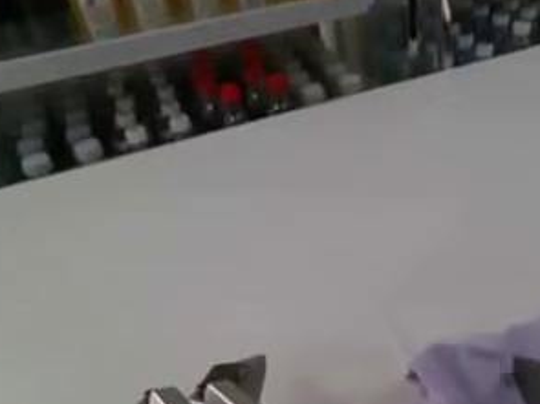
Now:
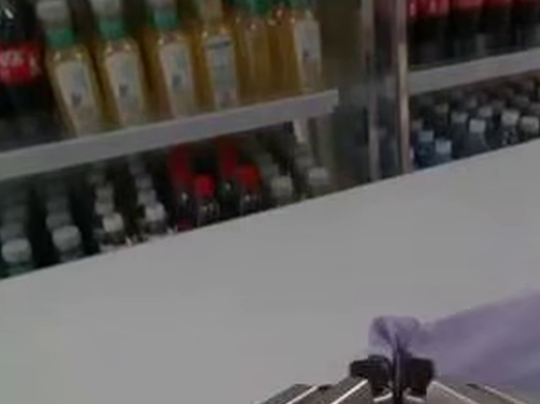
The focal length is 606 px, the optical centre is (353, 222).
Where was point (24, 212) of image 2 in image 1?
[42, 125]
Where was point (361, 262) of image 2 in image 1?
[431, 161]
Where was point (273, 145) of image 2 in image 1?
[301, 51]
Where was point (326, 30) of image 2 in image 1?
out of view
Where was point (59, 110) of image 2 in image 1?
[71, 11]
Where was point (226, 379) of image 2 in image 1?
[290, 292]
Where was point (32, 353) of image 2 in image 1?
[63, 265]
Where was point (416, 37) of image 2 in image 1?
out of view
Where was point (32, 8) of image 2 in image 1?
out of view
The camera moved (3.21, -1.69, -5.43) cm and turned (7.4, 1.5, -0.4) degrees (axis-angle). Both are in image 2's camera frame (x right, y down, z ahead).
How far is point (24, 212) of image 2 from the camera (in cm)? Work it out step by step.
In image 1: (42, 125)
Lens distortion: small
Corrected for the turn = (42, 125) rotated by (-7.4, -1.5, 0.4) degrees = (26, 201)
Parallax in y = 201 - 212 = -11 px
Pixels from centre = 201 - 222 = -21 px
Depth = (focal length * move down - pixels from centre * move ahead) / parallax = (606 * (-1.69) - (-21) * (-5.43)) / (-11) = (-1024.14 - 114.03) / (-11) = -1138.17 / (-11) = 103.5 cm
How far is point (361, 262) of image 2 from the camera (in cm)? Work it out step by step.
In image 1: (431, 161)
Lens distortion: small
Corrected for the turn = (431, 161) rotated by (-7.4, -1.5, 0.4) degrees = (415, 240)
Parallax in x = 415 - 361 = 54 px
Pixels from centre = 415 - 353 = 62 px
Depth = (focal length * move right - pixels from centre * move ahead) / parallax = (606 * 3.21 - 62 * (-5.43)) / 54 = (1945.26 - (-336.66)) / 54 = 2281.92 / 54 = 42.3 cm
